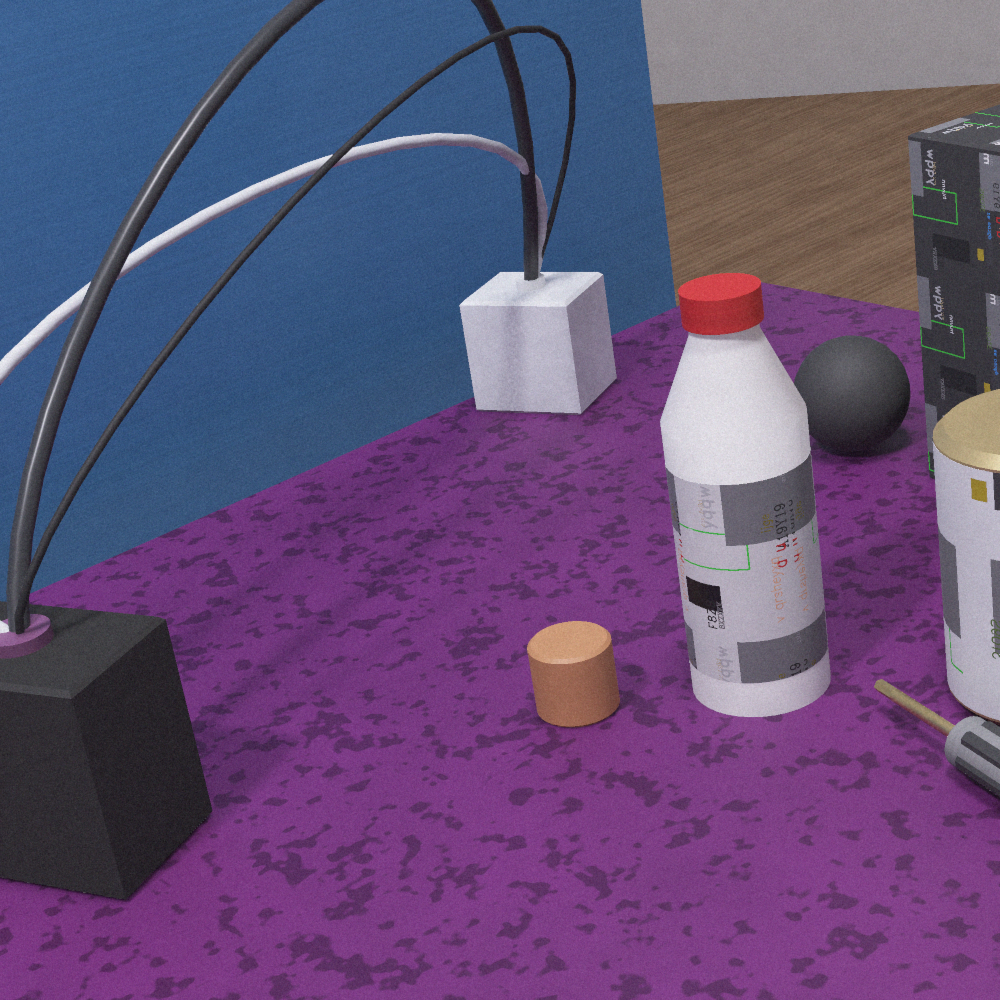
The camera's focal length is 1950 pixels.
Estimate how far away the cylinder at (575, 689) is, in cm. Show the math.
Actual size ≈ 4.2 cm
Edge pixels: (566, 622), (581, 726)
Apparent size = √((581 - 566)² + (726 - 622)²) = 105 px
Distance from the camera = focal length × actual size / apparent size = 1950 × 4.2 / 105 = 78.0 cm
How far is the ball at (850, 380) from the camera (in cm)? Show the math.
Actual size ≈ 5.6 cm
Edge pixels: (837, 337), (871, 447)
Apparent size = √((871 - 837)² + (447 - 337)²) = 115 px
Distance from the camera = focal length × actual size / apparent size = 1950 × 5.6 / 115 = 95.0 cm
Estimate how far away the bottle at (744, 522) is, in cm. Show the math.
Actual size ≈ 17.0 cm
Edge pixels: (717, 274), (766, 715)
Apparent size = √((766 - 717)² + (715 - 274)²) = 444 px
Distance from the camera = focal length × actual size / apparent size = 1950 × 17.0 / 444 = 74.7 cm
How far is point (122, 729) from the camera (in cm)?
68.9
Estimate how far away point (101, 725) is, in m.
0.679
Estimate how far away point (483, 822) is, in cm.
71.1
